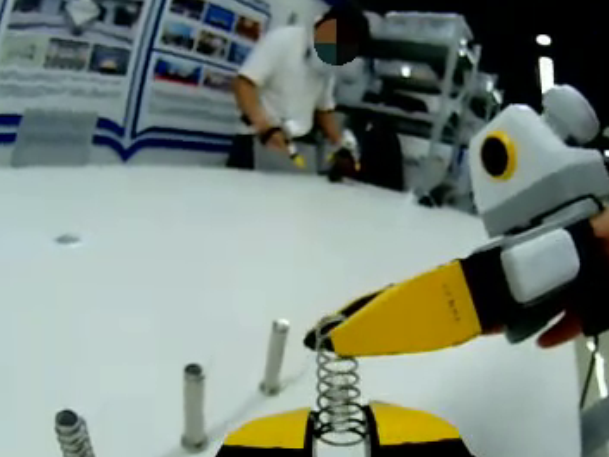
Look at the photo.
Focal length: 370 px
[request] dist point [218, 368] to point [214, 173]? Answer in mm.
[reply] 1037 millimetres
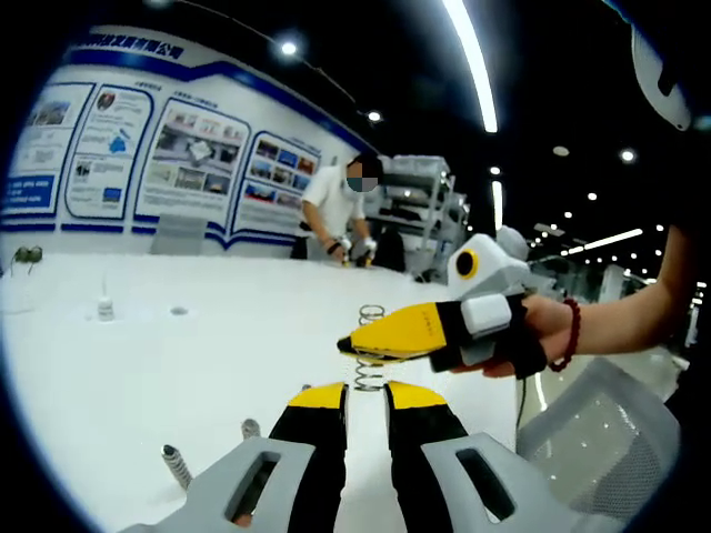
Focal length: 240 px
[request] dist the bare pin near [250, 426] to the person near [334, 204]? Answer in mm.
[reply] 1508 millimetres
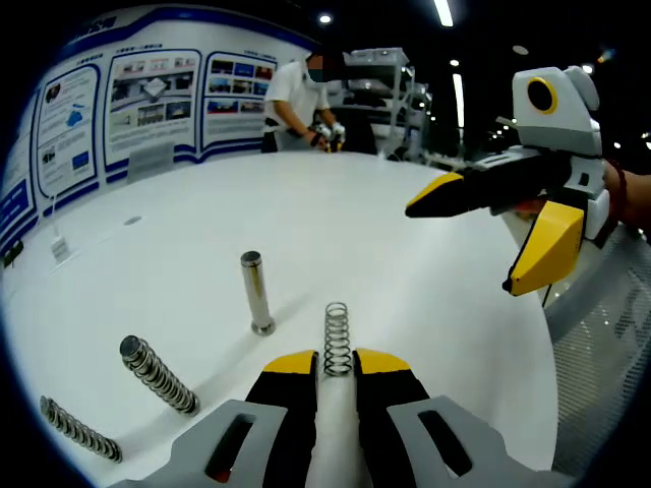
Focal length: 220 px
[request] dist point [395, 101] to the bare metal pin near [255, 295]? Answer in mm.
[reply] 2259 millimetres
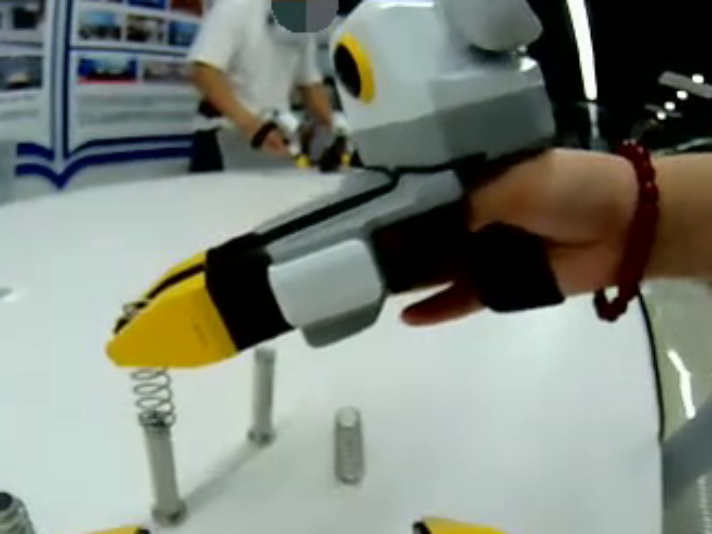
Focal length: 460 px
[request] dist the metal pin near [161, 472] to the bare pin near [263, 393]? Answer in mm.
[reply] 79 millimetres
